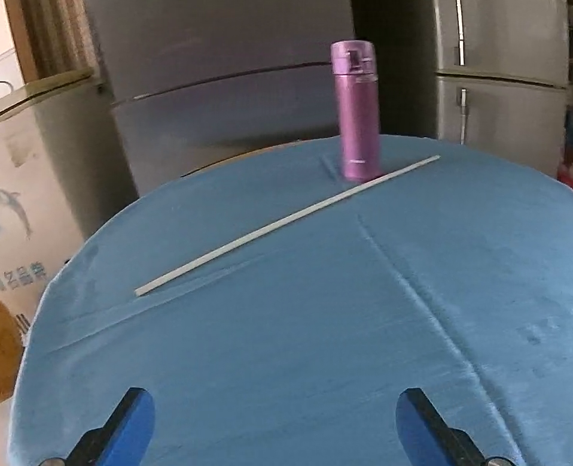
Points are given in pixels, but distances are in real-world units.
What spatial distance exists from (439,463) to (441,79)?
970 millimetres

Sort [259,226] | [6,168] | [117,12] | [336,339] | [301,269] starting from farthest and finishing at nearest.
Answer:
[6,168], [117,12], [259,226], [301,269], [336,339]

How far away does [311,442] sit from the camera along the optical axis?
0.740ft

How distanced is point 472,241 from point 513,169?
307 millimetres

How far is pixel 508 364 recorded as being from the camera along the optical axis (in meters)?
0.26

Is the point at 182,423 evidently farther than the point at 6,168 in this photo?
No

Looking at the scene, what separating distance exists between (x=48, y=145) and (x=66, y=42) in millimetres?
761

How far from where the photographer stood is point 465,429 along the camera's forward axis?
21.4 centimetres

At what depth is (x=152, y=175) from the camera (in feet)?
2.73

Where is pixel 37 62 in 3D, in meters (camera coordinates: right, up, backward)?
(-1.000, 0.761, -1.149)

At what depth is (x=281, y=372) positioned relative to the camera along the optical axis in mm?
283

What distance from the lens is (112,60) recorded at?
67.4 centimetres

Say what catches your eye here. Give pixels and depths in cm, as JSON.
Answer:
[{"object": "white stick", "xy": [283, 221], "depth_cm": 48.5}]

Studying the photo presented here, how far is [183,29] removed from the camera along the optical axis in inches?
26.47

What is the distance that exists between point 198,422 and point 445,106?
36.77 inches

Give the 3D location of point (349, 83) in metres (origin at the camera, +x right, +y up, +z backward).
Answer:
(0.090, 0.218, -0.496)

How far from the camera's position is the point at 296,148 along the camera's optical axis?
2.452 feet

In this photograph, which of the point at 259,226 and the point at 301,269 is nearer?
the point at 301,269
